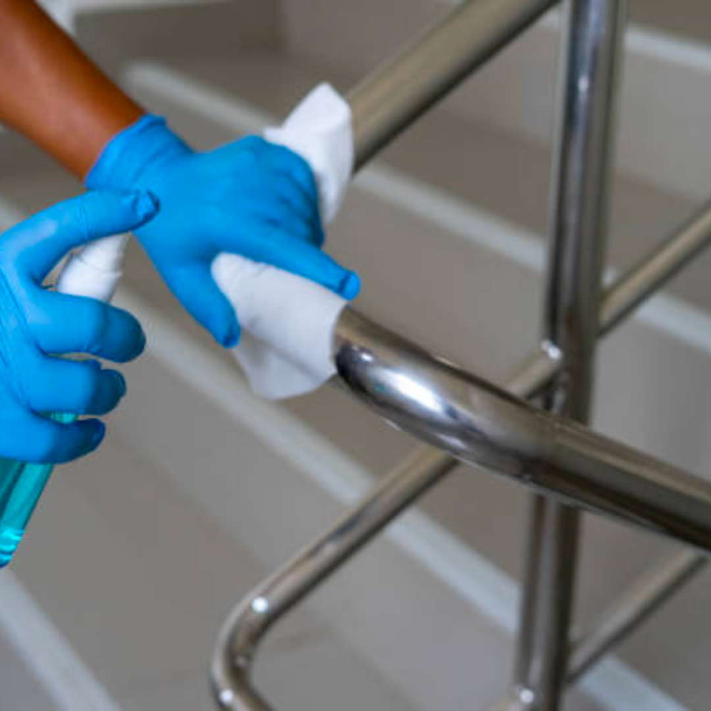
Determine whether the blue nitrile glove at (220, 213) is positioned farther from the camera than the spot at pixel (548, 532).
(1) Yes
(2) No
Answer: (2)
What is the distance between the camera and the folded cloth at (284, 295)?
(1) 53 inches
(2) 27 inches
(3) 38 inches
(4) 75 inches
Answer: (3)
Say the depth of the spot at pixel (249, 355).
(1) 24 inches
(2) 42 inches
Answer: (2)
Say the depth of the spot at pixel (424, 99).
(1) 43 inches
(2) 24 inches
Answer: (1)
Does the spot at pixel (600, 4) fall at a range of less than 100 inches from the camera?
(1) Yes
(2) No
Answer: (1)
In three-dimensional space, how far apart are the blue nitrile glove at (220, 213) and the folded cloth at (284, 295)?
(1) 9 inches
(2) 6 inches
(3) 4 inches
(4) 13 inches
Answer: (3)
